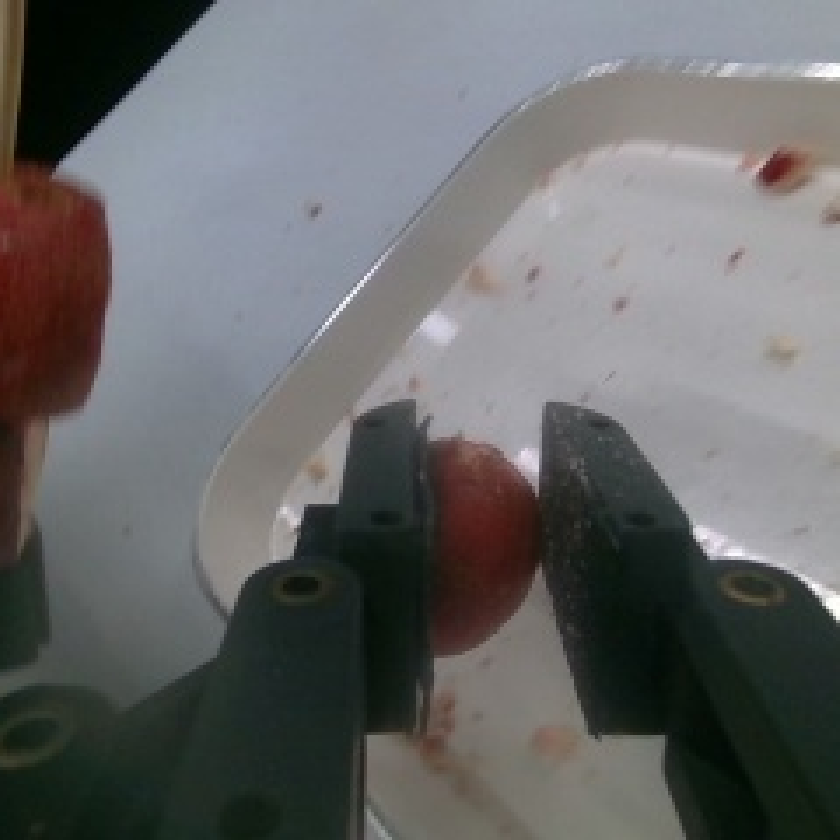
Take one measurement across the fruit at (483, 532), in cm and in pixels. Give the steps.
Physical size: about 2.5 cm
Edge pixels: (482, 445), (486, 637)
Apparent size = sqrt((486 - 482)^2 + (637 - 445)^2) = 192 px
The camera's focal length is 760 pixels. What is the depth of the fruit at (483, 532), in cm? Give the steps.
Distance = focal length * physical size / apparent size = 760 * 2.5 / 192 = 9.9 cm
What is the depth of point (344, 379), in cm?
18.3
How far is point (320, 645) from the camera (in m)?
0.062
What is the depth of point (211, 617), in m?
0.175
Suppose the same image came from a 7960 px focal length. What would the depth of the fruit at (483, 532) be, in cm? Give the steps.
Distance = focal length * physical size / apparent size = 7960 * 2.5 / 192 = 103.6 cm
